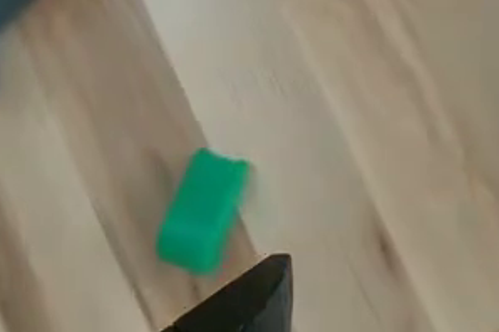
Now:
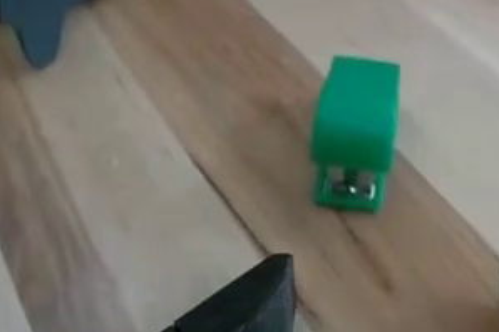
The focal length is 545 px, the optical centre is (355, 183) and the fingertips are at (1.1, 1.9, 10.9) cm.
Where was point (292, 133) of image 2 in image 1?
[169, 190]
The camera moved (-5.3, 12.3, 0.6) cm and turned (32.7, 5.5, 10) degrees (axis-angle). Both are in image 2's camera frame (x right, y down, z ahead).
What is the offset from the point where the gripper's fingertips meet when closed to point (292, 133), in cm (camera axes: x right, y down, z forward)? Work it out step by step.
Same point in image 1: (169, 190)
Lens distortion: small
Corrected for the turn = (169, 190) rotated by (-32.7, -5.5, -10) degrees = (95, 602)
Parallax in y = 602 − 133 = 469 px
Pixels from centre = 602 − 183 = 419 px
Depth = (focal length × move down − pixels from centre × move ahead) / parallax = (545 × 12.3 − 419 × 0.6) / 469 = (6703.5 − 251.4) / 469 = 6452.1 / 469 = 13.8 cm
Right of the camera = (x − centre x) × depth / focal length = (292 − 355) × 13.8 / 545 = -1.6 cm
Down from the camera = (y − centre y) × depth / focal length = (133 − 183) × 13.8 / 545 = -1.3 cm
From the fingertips = (right, down, depth) − fingertips = (-1.6, -1.3, 13.8) − (1.1, 1.9, 10.9) = (-2.7, -3.2, 2.9) cm
Between the fingers? no
